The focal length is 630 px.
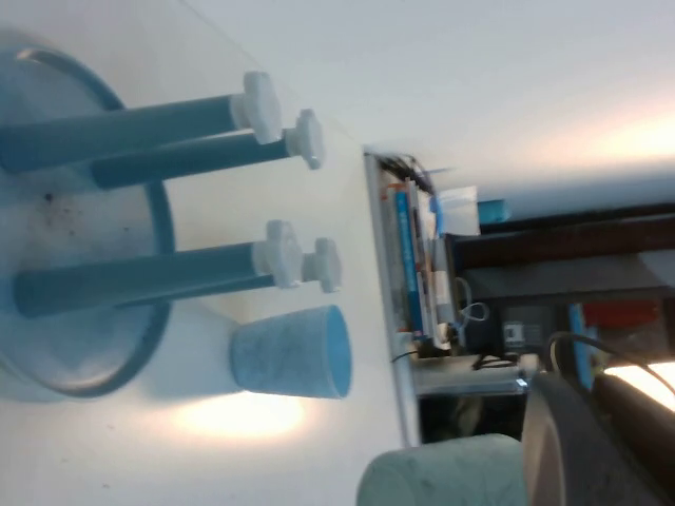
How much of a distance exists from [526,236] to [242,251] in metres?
2.61

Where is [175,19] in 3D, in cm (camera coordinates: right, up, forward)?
(-13.9, 21.3, 56.5)

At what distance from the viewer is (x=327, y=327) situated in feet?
1.77

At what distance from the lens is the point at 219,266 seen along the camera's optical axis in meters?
0.31

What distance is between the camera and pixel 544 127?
3.733 ft

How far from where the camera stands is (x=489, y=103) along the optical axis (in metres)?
0.96

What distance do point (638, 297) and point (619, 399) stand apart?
9.268 ft

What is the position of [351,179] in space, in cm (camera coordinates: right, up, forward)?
(3.1, 13.9, 107.9)

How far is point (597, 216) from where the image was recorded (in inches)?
105.14

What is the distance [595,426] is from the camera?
0.09 metres

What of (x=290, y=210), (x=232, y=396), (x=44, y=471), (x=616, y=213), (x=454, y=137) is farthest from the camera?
(x=616, y=213)

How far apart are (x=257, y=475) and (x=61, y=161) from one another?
335 mm

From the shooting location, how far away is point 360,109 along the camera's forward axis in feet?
3.04

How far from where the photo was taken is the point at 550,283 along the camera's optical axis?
9.153 feet

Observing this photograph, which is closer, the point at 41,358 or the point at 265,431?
the point at 41,358

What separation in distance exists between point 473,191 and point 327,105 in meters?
0.67

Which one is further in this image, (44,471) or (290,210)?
(290,210)

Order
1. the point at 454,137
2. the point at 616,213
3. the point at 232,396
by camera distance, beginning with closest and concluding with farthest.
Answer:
1. the point at 232,396
2. the point at 454,137
3. the point at 616,213

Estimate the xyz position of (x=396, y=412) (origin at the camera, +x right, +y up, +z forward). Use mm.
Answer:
(109, -264, 1110)

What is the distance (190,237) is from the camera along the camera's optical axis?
52.5 cm

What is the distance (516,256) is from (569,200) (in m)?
0.59

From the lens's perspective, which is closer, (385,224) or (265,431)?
(265,431)

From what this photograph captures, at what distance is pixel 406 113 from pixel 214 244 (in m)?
0.51
